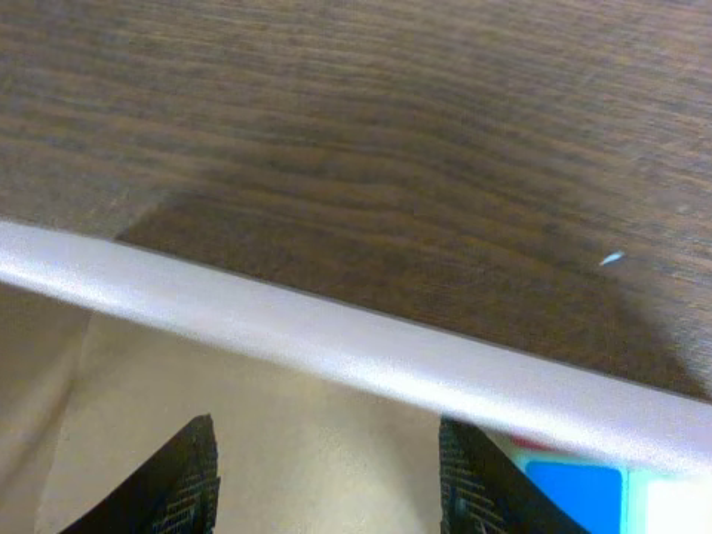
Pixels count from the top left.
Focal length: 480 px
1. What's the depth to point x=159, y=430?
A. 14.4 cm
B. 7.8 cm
A.
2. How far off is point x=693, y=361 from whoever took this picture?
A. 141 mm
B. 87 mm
A.
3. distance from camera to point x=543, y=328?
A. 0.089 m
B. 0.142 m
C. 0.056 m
B.
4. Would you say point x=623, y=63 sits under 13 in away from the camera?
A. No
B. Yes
B.
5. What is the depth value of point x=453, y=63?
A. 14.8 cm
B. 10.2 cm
A.
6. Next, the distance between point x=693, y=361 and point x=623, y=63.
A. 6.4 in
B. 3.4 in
B.
